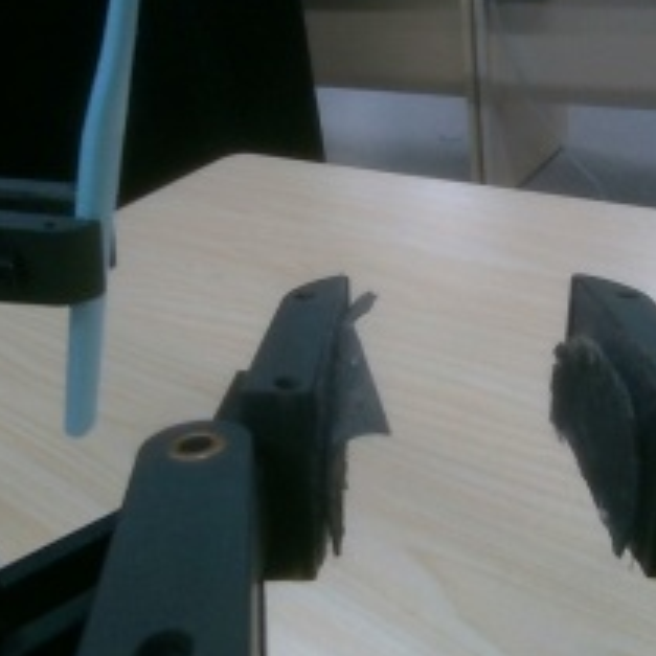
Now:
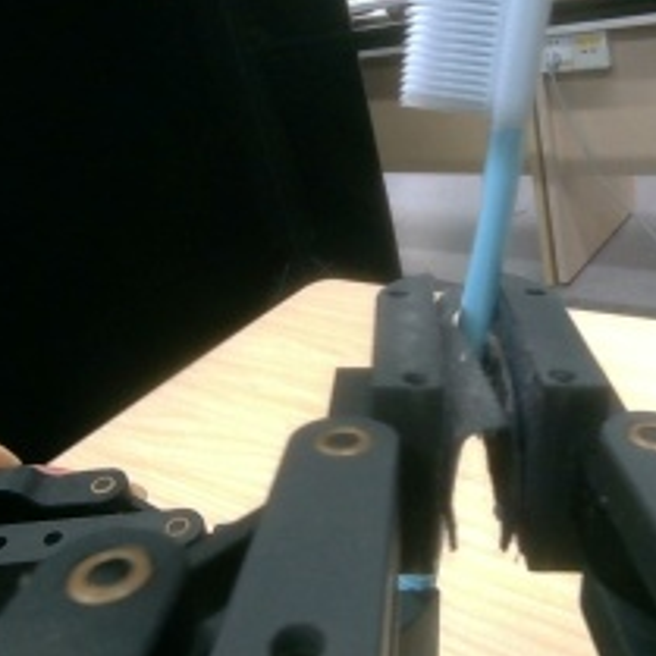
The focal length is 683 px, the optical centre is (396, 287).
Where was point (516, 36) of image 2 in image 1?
moved
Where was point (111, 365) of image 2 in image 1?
hidden
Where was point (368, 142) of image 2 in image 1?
[304, 47]
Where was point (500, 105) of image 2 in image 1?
moved
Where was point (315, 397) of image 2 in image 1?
[218, 245]
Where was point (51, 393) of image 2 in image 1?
out of view
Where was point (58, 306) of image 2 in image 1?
out of view
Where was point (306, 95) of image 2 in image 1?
out of view
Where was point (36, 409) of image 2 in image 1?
out of view
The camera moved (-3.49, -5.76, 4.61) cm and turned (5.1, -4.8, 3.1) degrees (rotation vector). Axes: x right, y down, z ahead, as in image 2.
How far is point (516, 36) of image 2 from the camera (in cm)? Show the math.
In image 1: it moved, so can't triangulate
Depth: about 8.0 cm
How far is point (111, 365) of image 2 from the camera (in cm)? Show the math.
In image 1: hidden, so can't triangulate
Depth: about 135.0 cm
